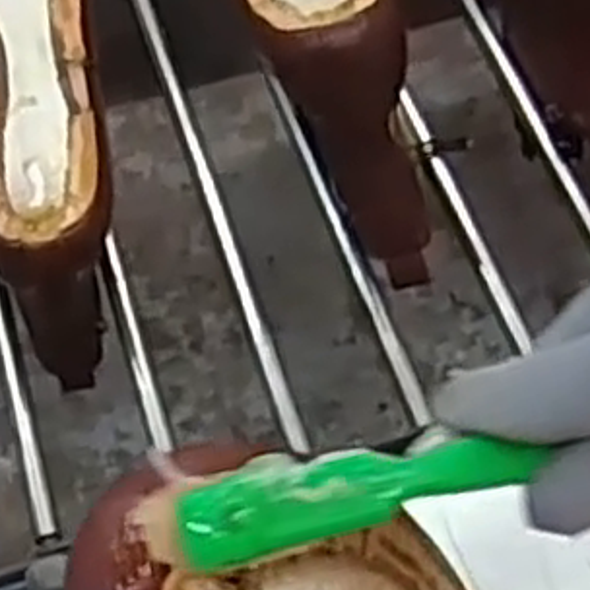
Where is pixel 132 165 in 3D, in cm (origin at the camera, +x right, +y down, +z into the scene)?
(-11.1, -8.8, 88.7)

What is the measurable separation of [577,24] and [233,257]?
203 millimetres

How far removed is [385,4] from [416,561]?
0.330 meters

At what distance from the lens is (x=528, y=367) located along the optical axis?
0.240 metres

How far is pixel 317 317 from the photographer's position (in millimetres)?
835

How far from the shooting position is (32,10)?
63.1 cm

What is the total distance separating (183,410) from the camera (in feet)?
2.572

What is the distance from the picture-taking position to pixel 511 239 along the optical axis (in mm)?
813

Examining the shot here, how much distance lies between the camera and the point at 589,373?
23.6cm

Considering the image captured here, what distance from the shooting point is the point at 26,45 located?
0.623m

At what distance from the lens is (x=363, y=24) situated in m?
0.571

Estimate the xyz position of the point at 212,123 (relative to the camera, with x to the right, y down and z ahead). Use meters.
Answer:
(-0.058, -0.121, 0.916)

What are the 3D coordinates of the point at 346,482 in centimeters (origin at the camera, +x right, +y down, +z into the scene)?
(0.9, 3.2, 23.1)

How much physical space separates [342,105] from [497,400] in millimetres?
366

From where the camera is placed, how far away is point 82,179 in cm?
59.5
